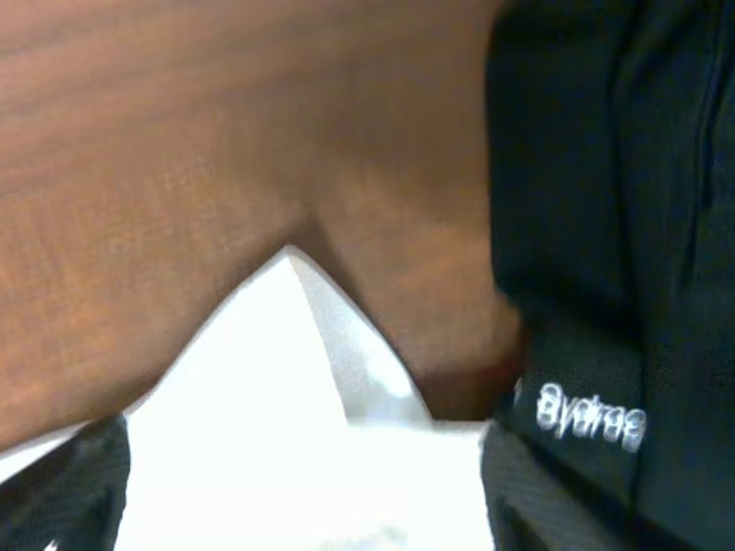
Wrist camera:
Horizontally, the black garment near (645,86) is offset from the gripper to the right.
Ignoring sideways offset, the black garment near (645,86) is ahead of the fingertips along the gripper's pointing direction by 0.068 m.
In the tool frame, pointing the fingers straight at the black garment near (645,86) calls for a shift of 0.089 m right and 0.062 m up.
